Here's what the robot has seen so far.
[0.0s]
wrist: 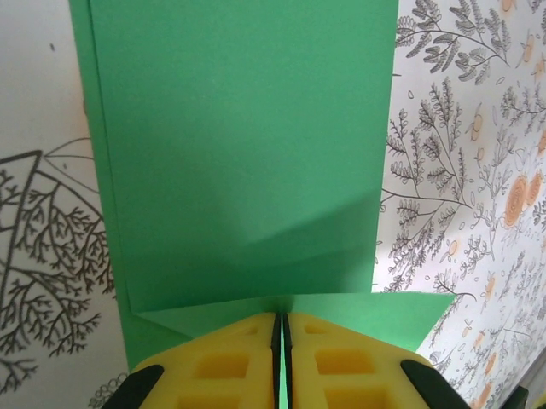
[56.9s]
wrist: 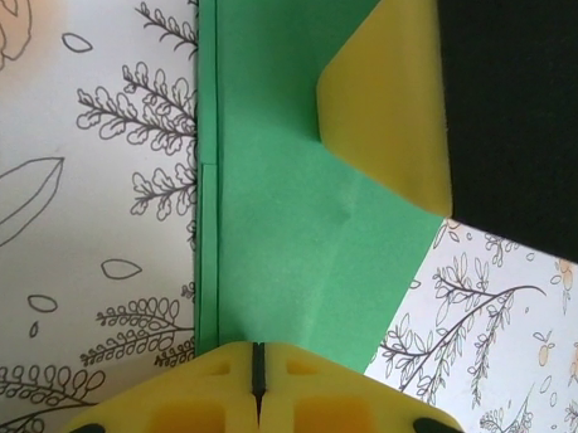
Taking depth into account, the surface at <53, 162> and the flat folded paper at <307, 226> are 5.4 cm apart.
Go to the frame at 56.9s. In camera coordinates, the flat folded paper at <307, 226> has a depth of 10.6 cm.
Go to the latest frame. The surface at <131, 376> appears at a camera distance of 8.3 cm.
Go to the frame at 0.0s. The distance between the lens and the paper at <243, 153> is 8.8 cm.
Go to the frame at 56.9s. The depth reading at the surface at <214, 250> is 9.2 cm.
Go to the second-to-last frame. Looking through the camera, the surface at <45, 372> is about 7.0 cm away.
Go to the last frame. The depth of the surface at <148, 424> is 6.8 cm.
